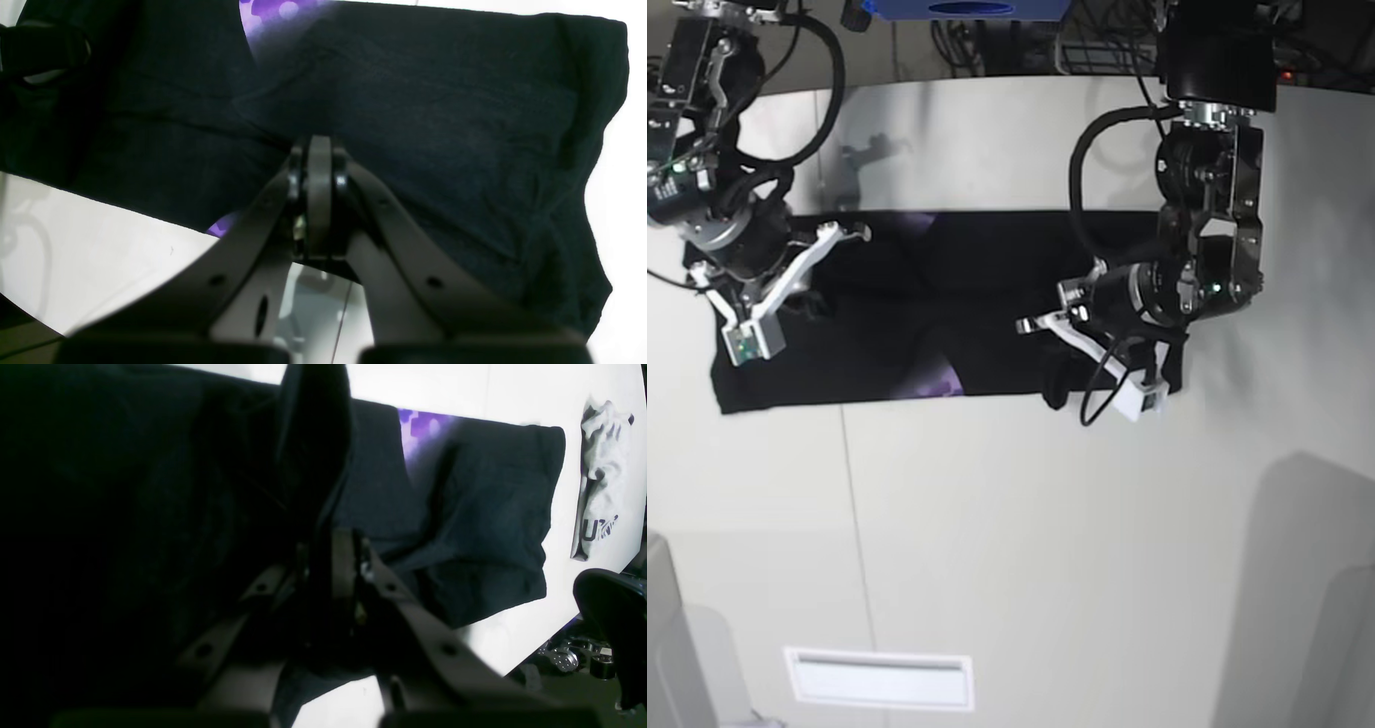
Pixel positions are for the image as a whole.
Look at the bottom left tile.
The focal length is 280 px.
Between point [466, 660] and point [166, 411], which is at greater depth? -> point [166, 411]
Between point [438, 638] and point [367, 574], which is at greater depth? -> point [367, 574]
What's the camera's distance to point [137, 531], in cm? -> 10.6
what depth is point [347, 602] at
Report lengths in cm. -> 9.6
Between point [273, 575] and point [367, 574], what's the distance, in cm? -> 3.2
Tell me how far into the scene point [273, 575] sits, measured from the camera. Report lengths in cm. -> 9.3
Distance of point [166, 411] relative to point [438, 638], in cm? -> 12.2
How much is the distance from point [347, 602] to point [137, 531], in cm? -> 8.5
